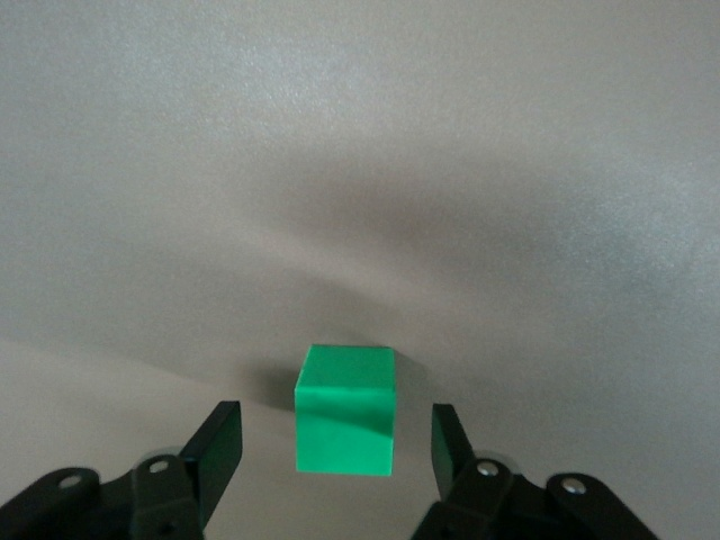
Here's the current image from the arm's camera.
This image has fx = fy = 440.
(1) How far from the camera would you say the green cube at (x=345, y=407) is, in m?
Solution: Close to 0.138 m.
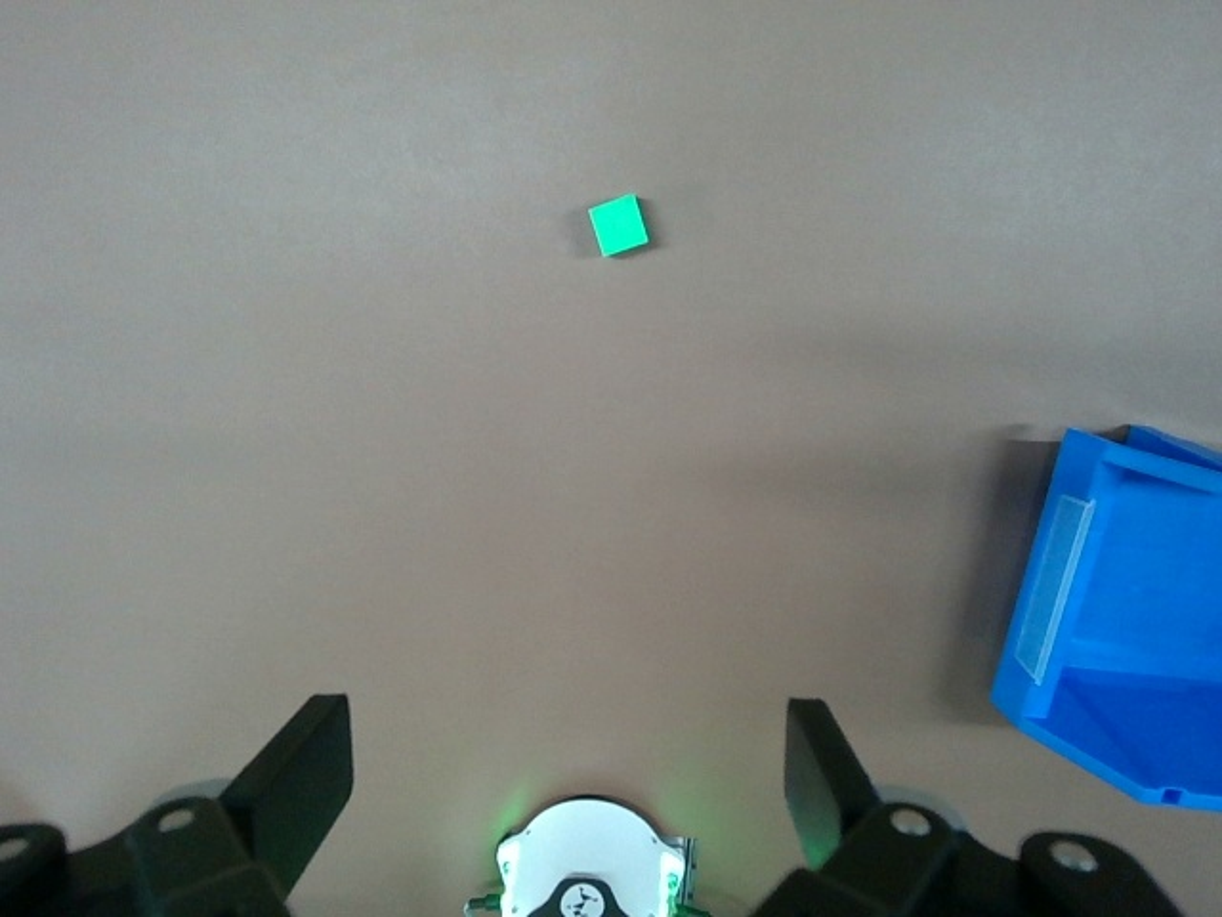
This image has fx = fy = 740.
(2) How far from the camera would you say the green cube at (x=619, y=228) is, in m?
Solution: Close to 0.542 m.
